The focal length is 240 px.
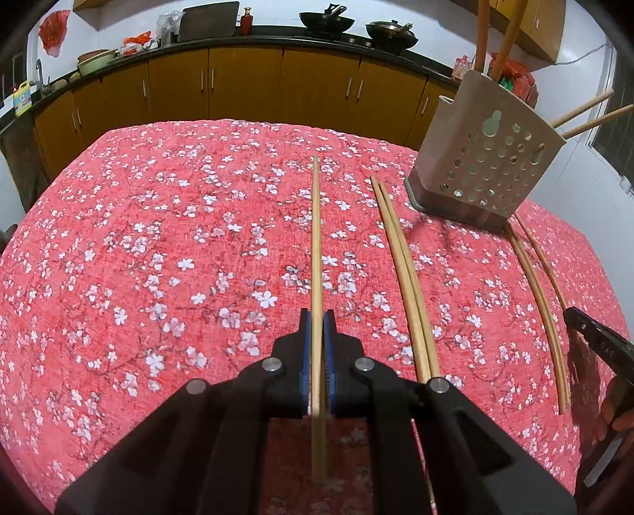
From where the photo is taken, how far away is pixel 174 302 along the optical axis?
0.121m

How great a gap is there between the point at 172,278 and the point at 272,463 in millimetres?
117

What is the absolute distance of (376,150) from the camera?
28.1 centimetres

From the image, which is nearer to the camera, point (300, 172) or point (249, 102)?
point (300, 172)

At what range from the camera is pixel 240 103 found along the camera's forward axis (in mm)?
1052

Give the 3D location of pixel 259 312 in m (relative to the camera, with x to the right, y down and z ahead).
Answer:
(-0.031, 0.030, 0.128)

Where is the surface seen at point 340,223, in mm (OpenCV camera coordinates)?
(19, -27, 185)

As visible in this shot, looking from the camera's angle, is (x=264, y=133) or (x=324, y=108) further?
(x=324, y=108)

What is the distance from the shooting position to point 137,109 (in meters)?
0.941

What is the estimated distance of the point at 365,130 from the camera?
47.88 inches

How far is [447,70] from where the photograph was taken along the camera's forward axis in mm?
1228

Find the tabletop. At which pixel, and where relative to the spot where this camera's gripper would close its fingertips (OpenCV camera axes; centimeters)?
(158, 238), offset (-11.1, -4.9, 1.5)

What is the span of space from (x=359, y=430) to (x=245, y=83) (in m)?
1.358

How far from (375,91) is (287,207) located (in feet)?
4.007

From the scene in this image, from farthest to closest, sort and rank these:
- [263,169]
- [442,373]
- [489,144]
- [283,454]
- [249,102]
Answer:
[249,102], [263,169], [489,144], [442,373], [283,454]

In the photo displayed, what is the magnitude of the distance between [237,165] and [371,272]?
159 millimetres

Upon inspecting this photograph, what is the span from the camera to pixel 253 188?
195 millimetres

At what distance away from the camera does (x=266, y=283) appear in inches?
5.54
